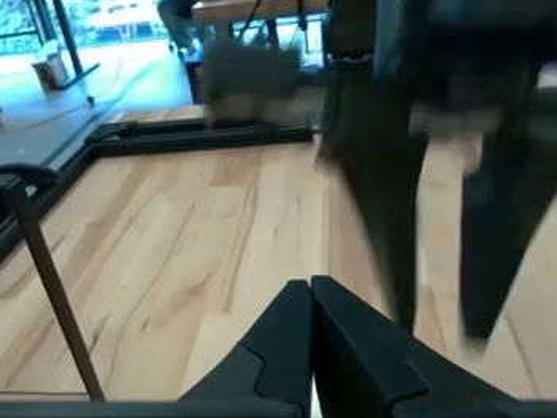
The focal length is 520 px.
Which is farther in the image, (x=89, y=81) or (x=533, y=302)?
(x=89, y=81)

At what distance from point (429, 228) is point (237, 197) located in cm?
20.2

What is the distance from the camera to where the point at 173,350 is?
0.37 meters

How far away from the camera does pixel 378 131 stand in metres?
0.17

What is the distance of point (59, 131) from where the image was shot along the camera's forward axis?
3152 millimetres

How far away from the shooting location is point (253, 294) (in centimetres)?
41.3

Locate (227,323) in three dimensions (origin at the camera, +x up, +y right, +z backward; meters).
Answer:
(-0.086, -0.039, -0.386)

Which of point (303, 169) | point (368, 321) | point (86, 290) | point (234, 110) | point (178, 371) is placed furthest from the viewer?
point (303, 169)

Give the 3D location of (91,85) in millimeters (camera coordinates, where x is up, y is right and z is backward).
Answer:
(924, -1400, -3778)

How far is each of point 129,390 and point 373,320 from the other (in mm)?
299

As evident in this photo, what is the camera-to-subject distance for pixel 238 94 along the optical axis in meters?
0.16

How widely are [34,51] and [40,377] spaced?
4230mm

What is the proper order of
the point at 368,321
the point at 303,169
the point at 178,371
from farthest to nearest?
the point at 303,169, the point at 178,371, the point at 368,321

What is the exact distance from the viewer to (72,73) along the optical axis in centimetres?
392.7

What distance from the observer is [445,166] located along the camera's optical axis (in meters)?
0.56

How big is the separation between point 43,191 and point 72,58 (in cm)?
365.3

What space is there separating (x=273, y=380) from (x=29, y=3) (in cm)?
443.7

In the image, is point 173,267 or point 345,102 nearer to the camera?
point 345,102

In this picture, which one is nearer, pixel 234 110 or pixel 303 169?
pixel 234 110

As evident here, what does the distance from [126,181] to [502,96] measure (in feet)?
1.71

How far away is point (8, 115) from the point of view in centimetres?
357.5

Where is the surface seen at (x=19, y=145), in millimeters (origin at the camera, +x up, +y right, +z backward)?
(385, -1570, -3047)

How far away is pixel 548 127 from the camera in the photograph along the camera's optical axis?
0.568ft
